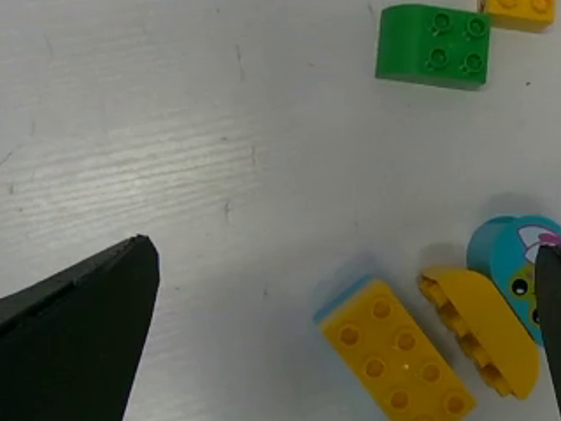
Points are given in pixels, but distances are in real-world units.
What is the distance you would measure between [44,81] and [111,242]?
0.074 m

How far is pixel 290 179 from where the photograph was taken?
308 millimetres

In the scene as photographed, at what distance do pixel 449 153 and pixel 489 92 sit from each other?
36mm

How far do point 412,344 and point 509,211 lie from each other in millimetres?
87

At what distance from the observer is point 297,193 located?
30.8 centimetres

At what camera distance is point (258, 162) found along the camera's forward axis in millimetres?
307

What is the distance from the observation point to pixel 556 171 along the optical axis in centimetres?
31.3

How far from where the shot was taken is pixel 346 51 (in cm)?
31.0

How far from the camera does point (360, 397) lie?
12.10 inches

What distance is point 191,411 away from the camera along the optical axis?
0.305m

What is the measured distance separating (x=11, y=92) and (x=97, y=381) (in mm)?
210

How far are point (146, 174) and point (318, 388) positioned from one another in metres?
0.120

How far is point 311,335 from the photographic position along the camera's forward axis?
1.007ft

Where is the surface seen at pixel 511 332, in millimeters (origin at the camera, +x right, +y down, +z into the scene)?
(96, 51, 279)

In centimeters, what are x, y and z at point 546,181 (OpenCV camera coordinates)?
(12.6, -1.4, 31.2)

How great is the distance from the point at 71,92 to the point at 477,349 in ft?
0.673

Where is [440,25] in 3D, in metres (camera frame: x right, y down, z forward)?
(0.070, -0.081, 0.292)

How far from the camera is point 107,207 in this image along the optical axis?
305 millimetres
